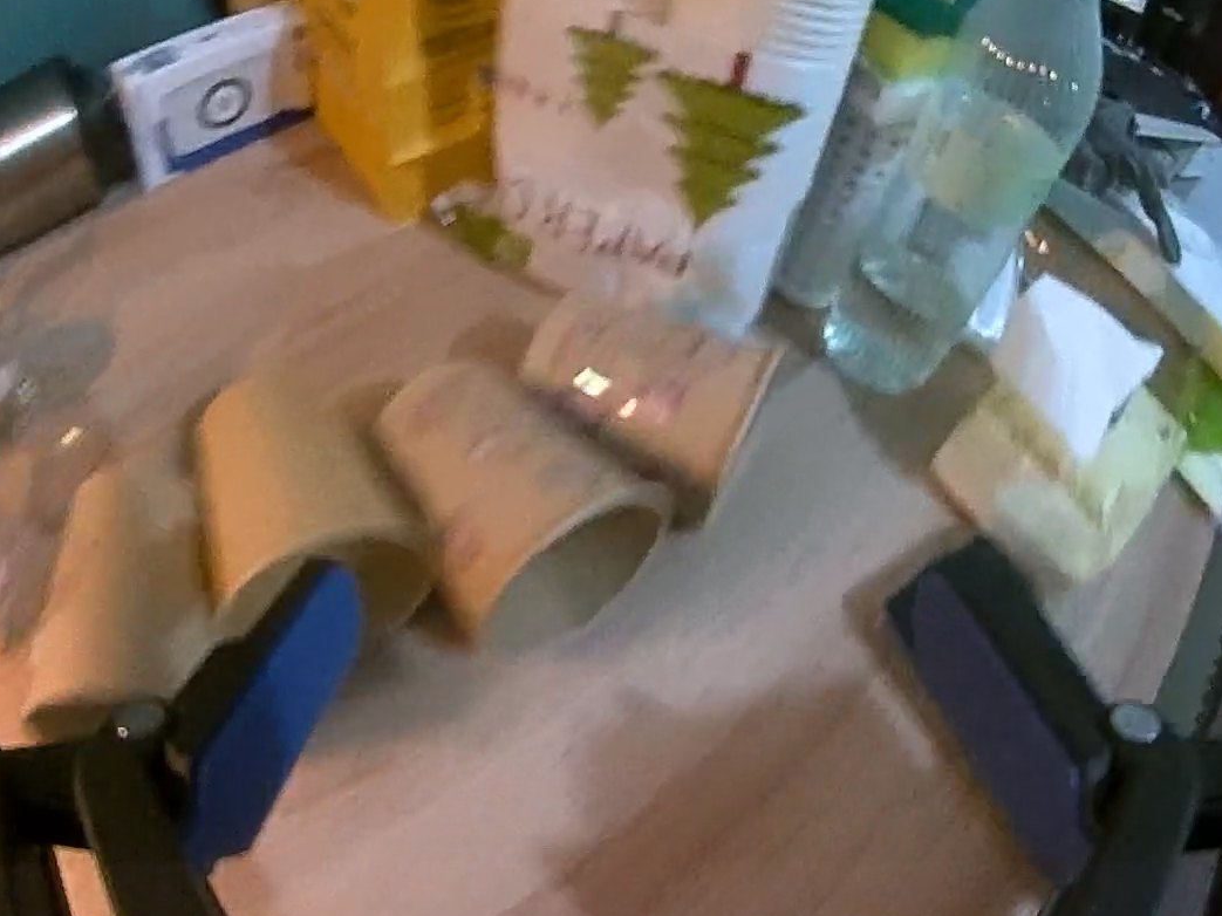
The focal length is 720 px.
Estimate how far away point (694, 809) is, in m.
0.21
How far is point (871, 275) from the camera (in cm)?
31.1
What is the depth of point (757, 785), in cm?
21.4
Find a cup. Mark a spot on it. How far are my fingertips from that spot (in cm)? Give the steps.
Where the fingertips would meet: at (627, 563), depth ≈ 13.1 cm
Cup: at (541, 524), depth ≈ 18.9 cm
Forward = object depth - fingertip depth = 18.9 - 13.1 = 5.8 cm
Right of the fingertips ≈ -2.3 cm
Down from the fingertips ≈ 0.5 cm
Distance = sqrt(forward^2 + right^2 + down^2) = sqrt(5.8^2 + (-2.3)^2 + 0.5^2) = 6.3 cm
